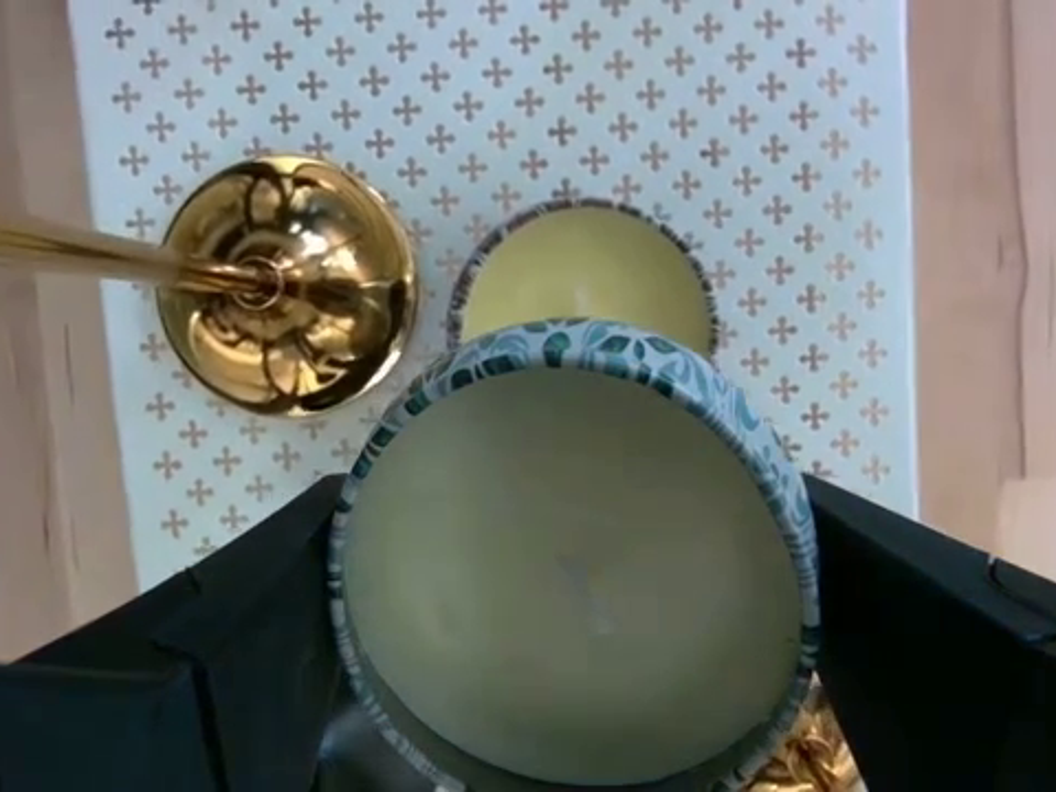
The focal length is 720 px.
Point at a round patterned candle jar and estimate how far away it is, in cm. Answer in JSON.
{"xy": [577, 612], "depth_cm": 9.0}
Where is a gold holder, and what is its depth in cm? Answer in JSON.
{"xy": [280, 271], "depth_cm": 17.0}
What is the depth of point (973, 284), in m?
0.334
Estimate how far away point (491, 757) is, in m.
0.093
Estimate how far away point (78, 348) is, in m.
0.322
